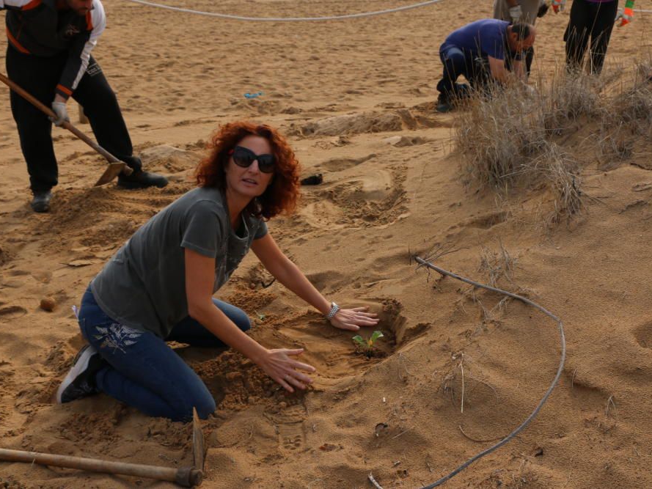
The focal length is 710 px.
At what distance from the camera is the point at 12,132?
653 cm

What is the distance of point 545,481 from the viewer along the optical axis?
2.12 m

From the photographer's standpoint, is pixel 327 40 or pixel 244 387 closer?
pixel 244 387

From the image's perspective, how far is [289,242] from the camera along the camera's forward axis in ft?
13.4

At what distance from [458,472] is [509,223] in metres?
1.45

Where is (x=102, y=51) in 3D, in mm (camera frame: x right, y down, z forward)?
(-2969, -2561, 9442)

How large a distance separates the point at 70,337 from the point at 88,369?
2.14ft

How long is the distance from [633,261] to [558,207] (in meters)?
0.46

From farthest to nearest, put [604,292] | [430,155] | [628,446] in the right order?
[430,155] → [604,292] → [628,446]

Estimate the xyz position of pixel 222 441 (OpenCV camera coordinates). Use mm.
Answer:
(-371, 708, 2548)

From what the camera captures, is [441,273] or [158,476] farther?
[441,273]

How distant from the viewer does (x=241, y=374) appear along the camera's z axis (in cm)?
290

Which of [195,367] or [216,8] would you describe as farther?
[216,8]

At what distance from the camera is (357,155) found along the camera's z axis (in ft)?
16.8

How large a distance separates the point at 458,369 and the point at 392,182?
7.11 feet

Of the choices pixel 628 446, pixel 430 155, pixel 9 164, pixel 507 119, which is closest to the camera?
pixel 628 446

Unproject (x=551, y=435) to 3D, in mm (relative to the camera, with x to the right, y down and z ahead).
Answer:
(724, 613, 2271)

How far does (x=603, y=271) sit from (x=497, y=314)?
46cm

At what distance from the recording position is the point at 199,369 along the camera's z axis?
2.99 meters

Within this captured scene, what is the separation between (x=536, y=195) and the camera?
3.47 meters

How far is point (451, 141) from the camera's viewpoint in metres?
4.67

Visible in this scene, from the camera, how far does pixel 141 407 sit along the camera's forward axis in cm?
273

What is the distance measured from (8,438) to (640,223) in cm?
266
